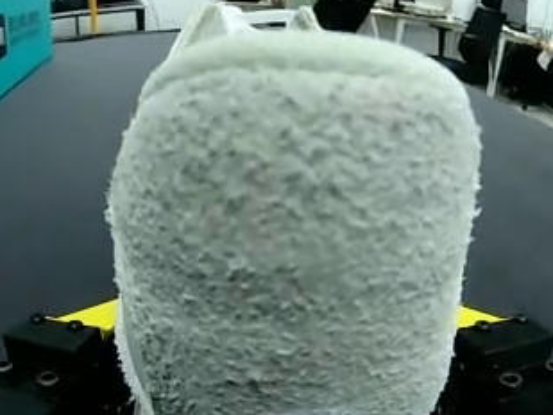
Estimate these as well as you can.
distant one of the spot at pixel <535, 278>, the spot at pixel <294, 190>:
spot at pixel <535, 278>
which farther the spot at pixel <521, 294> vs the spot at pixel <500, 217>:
spot at pixel <500, 217>
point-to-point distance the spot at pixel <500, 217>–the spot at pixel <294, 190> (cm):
23.1
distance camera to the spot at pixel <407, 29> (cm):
314.2
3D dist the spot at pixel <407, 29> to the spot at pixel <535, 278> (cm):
359.6
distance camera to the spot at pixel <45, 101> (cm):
36.6
